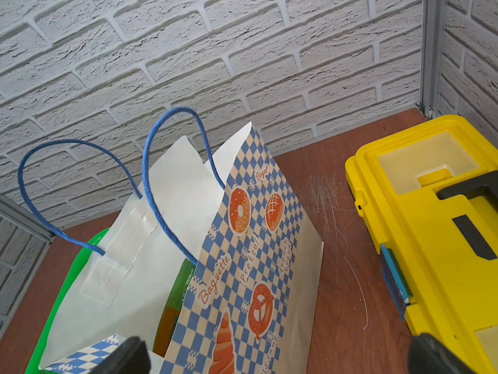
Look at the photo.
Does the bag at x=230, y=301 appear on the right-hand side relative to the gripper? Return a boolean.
false
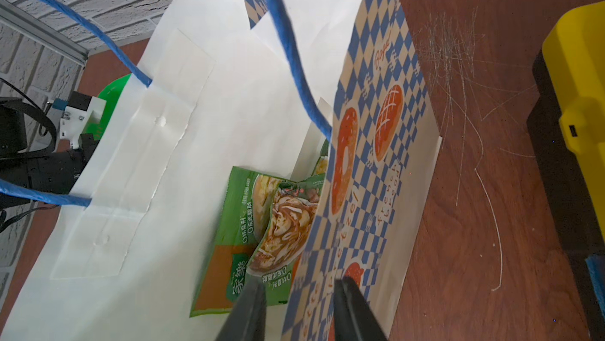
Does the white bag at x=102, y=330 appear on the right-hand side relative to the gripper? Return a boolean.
false
